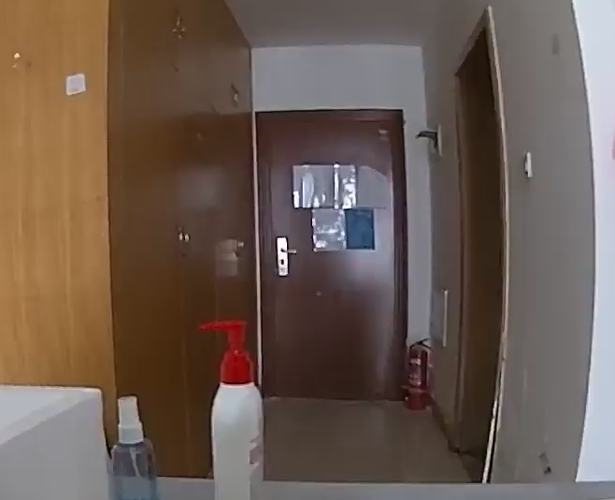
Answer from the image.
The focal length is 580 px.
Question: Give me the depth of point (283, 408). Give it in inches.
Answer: 144.5

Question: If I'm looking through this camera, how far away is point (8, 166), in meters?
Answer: 1.527

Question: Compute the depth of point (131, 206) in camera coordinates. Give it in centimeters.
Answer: 168.9

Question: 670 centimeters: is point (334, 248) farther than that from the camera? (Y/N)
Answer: N

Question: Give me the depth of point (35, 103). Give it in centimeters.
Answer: 152.4

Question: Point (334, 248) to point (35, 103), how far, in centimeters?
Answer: 269.6

